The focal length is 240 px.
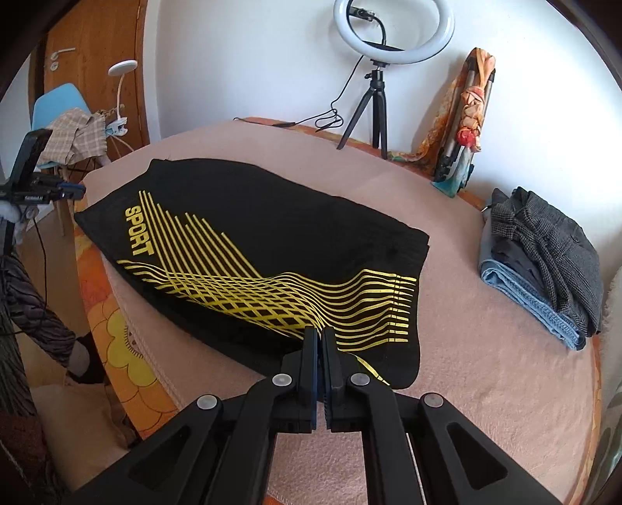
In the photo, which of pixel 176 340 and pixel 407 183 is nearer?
pixel 176 340

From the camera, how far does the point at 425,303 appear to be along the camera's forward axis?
0.20 m

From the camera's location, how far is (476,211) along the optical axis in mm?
374

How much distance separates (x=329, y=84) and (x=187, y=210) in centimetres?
53.9

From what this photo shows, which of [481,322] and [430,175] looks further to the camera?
[430,175]

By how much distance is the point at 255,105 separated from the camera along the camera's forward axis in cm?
69.5

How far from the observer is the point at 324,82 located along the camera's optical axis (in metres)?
0.51

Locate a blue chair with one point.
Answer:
(55, 112)

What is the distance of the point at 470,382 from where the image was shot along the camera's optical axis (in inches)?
5.76

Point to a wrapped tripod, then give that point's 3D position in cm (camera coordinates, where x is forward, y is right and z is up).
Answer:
(466, 116), at (29.5, 27.0, 26.7)

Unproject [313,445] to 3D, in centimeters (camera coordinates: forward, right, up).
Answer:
(12.3, 0.0, -11.3)

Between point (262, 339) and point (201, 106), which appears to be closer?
point (262, 339)

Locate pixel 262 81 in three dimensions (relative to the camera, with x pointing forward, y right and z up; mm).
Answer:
(618, -173, 633)

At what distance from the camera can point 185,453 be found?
1.58 inches

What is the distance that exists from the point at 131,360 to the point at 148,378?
0.02 metres

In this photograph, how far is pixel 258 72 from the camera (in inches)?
23.73

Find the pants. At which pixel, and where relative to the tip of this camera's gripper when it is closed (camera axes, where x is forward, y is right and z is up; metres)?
(272, 256), offset (0.079, -0.037, 0.047)

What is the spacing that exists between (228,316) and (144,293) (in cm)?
8.6

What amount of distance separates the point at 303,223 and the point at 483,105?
39.7 centimetres

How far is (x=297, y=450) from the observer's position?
0.12 meters
